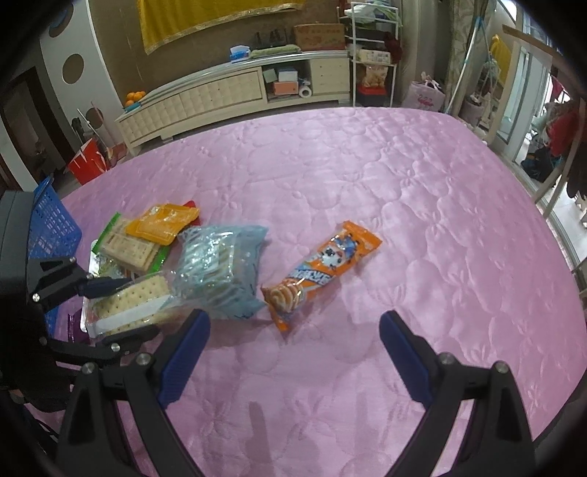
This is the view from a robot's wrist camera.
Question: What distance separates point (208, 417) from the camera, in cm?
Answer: 12.4 cm

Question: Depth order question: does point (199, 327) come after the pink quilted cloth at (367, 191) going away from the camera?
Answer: No

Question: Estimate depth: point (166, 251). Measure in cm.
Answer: 20.3 cm

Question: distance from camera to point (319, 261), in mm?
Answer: 167 mm

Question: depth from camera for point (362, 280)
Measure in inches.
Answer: 6.9 in

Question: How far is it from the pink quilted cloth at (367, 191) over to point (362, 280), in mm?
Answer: 106 mm

